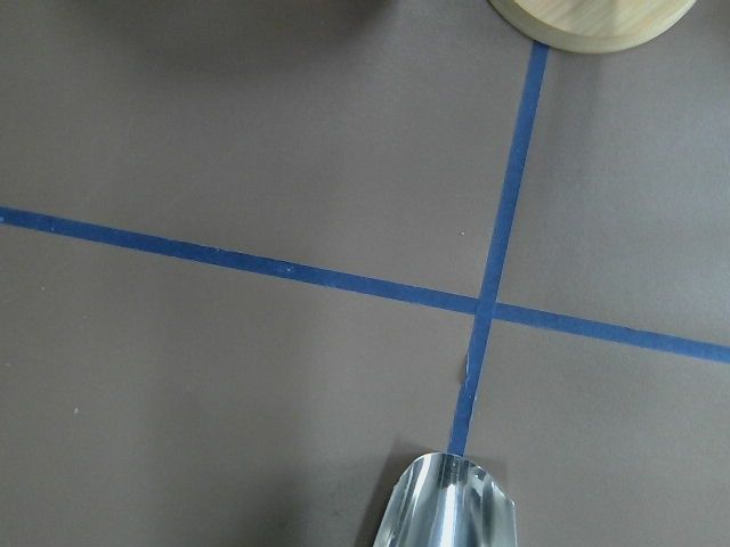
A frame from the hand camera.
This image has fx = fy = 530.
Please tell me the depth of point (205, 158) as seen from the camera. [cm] 30.9 cm
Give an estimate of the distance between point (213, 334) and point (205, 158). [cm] 10.4 cm
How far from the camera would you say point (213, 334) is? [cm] 31.3 cm
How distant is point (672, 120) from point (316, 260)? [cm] 22.8 cm
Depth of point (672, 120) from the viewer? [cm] 31.4 cm
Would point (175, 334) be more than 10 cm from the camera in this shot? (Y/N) Y
